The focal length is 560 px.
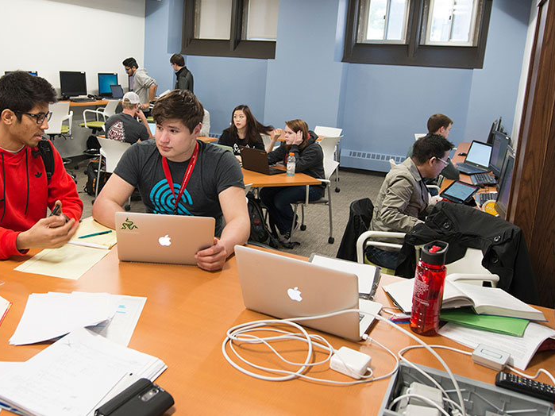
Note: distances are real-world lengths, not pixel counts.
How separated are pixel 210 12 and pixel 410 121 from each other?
376 centimetres

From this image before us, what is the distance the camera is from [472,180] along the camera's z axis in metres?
4.80

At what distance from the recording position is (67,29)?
785 centimetres

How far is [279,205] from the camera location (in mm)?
4821

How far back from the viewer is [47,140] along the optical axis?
2.33 meters

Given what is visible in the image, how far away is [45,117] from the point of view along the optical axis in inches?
85.7

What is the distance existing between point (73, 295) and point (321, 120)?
7.00 m

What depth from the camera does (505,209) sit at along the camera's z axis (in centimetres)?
306

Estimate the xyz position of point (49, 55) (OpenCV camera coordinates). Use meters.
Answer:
(-3.21, -2.16, 7.63)

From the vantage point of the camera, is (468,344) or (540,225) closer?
(468,344)

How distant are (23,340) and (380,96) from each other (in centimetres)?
751

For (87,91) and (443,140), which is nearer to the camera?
(443,140)

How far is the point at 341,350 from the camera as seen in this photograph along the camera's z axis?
1406 millimetres

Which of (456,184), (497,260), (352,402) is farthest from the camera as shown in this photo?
(456,184)

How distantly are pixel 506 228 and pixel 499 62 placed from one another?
5.37m

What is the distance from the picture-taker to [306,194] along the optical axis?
4.72 metres

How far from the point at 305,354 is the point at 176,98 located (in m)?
1.31

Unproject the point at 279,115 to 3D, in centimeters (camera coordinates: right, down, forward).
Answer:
(2, -139, 852)

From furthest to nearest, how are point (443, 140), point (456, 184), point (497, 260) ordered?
point (456, 184)
point (443, 140)
point (497, 260)

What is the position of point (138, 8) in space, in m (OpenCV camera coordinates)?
(-2.33, -3.34, 9.23)

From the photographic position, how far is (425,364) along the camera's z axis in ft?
4.76

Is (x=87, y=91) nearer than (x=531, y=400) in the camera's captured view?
No

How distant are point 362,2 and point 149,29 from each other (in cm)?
356
